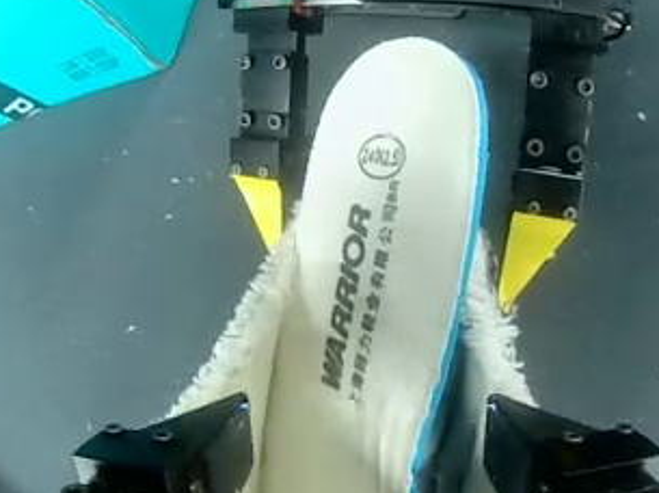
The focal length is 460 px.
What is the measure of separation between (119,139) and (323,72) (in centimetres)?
13.2

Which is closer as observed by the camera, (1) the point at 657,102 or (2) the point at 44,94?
(1) the point at 657,102

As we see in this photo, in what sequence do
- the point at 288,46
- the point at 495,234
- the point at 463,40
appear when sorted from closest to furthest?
the point at 288,46 < the point at 495,234 < the point at 463,40

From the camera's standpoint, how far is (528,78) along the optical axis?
4.50 inches

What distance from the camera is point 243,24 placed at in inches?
5.68

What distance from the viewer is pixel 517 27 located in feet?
0.601

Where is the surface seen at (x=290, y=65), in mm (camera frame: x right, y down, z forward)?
(-14, -60, 144)

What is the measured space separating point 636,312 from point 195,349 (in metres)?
0.188

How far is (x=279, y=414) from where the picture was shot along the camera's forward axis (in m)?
0.128

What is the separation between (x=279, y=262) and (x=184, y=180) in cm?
11.3

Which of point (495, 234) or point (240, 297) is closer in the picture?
point (495, 234)

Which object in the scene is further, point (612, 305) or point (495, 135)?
point (495, 135)

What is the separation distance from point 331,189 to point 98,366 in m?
0.176

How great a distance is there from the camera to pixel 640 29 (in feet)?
0.532

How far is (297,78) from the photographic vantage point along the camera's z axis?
0.148m

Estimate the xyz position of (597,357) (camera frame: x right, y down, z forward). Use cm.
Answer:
(9.8, 4.2, 14.4)

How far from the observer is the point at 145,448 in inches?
3.01

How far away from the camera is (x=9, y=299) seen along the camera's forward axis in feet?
0.865

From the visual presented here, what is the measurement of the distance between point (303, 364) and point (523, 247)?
0.241ft

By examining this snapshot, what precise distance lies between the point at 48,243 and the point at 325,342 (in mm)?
225

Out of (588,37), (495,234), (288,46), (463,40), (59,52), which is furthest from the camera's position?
(59,52)

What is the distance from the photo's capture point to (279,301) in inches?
5.26

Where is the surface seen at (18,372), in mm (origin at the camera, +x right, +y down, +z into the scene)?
(-212, 84, 247)
